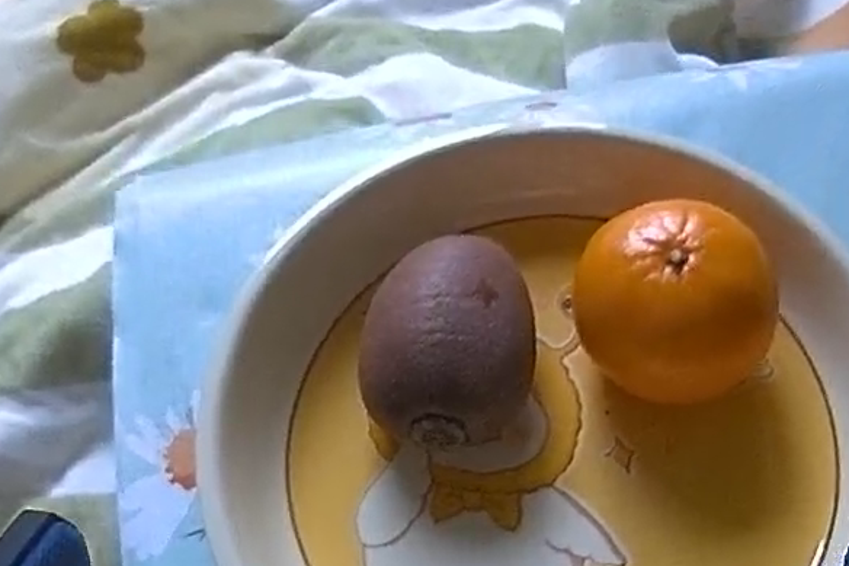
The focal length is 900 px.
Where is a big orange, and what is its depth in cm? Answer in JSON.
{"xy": [673, 285], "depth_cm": 22.9}
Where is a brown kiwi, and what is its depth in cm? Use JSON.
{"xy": [447, 357], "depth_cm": 23.5}
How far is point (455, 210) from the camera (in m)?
0.291
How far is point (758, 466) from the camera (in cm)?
24.8
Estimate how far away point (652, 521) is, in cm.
24.2
